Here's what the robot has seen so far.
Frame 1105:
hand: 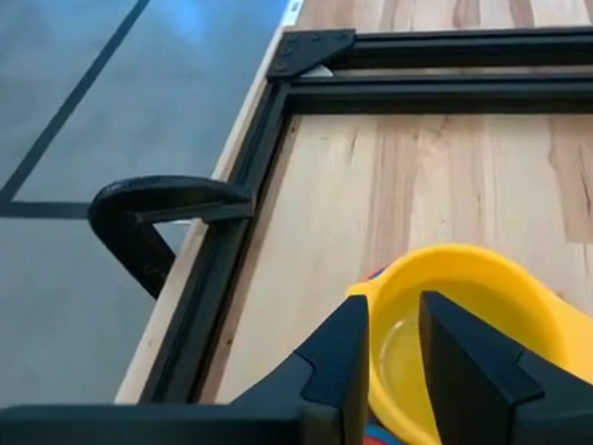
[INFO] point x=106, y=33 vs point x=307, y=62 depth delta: 1961 mm
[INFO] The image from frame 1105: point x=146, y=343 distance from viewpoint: 254 mm
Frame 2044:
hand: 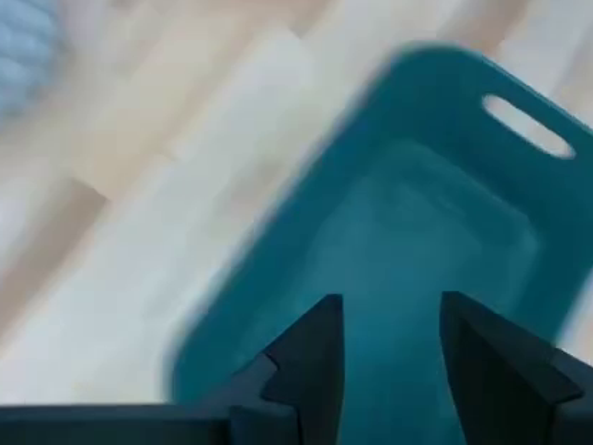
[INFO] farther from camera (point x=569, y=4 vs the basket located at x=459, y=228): Point x=569, y=4
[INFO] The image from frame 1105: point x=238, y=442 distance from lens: 36 mm
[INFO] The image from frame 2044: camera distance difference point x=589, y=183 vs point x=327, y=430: 141 mm
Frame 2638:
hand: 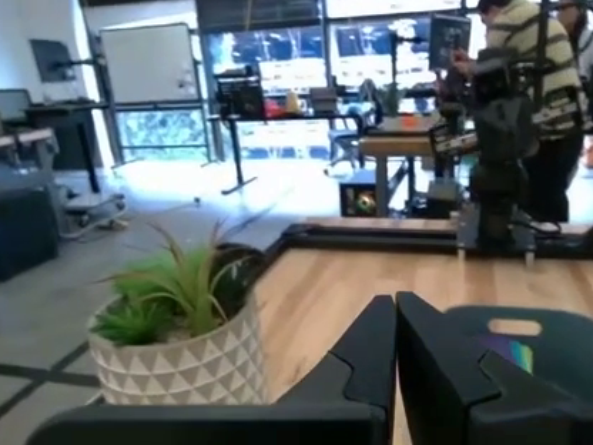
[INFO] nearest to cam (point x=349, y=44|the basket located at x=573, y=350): The basket located at x=573, y=350
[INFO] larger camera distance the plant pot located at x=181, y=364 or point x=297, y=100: Point x=297, y=100
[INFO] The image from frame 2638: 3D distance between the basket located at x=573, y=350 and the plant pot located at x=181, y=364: 344 mm
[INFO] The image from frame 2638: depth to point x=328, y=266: 767 mm
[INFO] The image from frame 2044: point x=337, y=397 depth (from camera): 86 mm
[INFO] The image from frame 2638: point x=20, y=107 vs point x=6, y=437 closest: Point x=6, y=437
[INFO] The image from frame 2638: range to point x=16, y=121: 2937 mm
